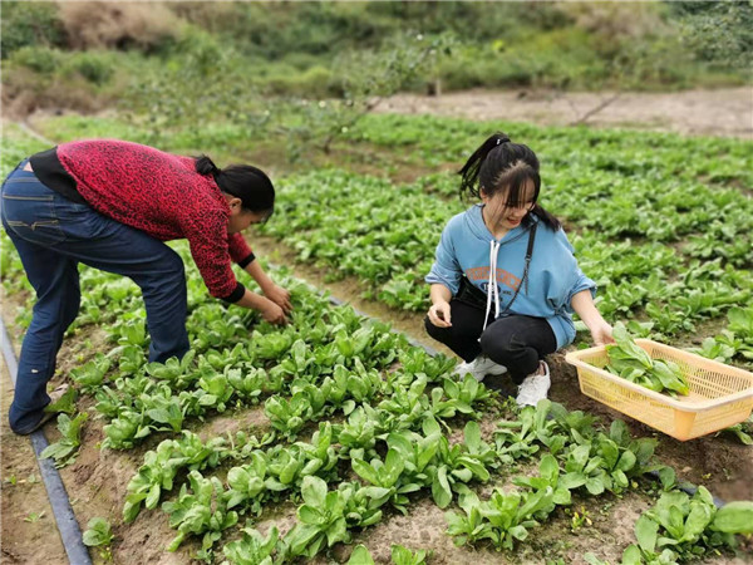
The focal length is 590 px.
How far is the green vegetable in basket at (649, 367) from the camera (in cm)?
252.1
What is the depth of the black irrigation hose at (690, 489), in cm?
237.5
